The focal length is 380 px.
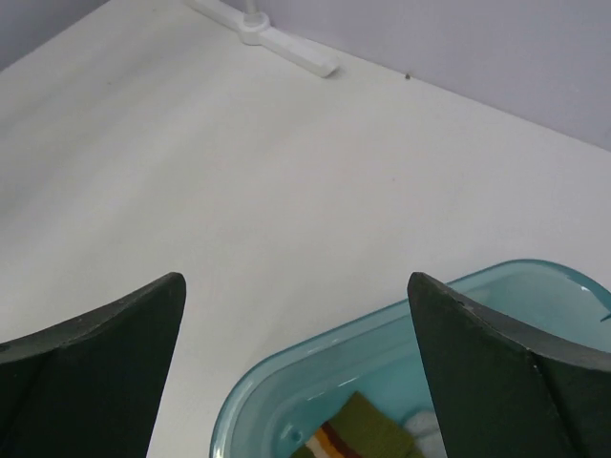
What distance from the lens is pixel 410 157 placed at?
0.51 m

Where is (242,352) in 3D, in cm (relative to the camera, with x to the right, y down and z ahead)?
(-6.7, 12.7, 39.2)

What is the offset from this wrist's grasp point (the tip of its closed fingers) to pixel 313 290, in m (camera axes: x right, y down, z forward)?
(0.013, 0.046, 0.274)

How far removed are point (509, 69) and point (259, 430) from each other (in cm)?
54.0

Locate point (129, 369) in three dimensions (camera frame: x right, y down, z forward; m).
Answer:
(-0.048, 0.038, 0.102)

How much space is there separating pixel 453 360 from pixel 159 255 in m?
0.41

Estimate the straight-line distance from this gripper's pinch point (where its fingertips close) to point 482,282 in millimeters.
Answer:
254

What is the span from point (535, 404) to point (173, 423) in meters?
0.37

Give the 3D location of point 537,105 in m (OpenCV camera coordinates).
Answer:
(0.325, -0.177, 0.517)

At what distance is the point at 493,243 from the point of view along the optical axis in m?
0.45

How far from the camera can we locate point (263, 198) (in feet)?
1.60

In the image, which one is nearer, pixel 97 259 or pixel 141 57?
pixel 97 259

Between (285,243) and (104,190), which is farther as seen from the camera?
(104,190)

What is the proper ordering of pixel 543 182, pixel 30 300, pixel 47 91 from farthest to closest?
pixel 47 91
pixel 543 182
pixel 30 300

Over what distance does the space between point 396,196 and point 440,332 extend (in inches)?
15.03

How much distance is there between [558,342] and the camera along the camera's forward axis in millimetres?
86

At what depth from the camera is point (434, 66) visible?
22.00 inches

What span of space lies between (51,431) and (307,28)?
0.68 m

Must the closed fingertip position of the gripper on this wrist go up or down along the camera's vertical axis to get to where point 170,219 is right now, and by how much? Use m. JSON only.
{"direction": "up", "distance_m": 0.036}

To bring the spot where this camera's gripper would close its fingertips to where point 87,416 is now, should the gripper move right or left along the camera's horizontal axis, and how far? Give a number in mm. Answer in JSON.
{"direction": "left", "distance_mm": 45}

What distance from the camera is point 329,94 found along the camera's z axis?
0.58m

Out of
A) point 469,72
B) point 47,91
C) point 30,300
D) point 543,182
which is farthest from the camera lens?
point 47,91

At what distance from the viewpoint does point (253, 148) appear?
530mm

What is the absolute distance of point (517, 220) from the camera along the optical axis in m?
0.46

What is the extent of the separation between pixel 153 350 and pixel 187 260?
343 millimetres

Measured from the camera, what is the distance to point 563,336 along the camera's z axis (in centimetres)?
35.7

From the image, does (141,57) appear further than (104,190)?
Yes
